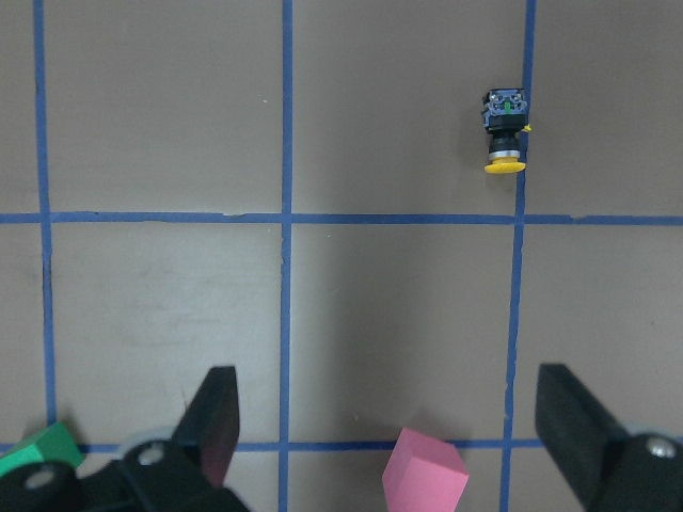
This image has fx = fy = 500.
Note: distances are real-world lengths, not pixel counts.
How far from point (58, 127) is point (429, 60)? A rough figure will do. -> 37 cm.
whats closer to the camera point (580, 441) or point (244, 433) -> Point (580, 441).
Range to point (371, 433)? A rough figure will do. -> 53 cm.
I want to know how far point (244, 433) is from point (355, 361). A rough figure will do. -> 14 cm.
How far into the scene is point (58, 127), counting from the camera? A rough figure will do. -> 48 cm.
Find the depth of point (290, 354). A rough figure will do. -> 52 cm.
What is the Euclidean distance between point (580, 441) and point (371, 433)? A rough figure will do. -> 44 cm.
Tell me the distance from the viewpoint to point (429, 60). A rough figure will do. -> 49 cm.
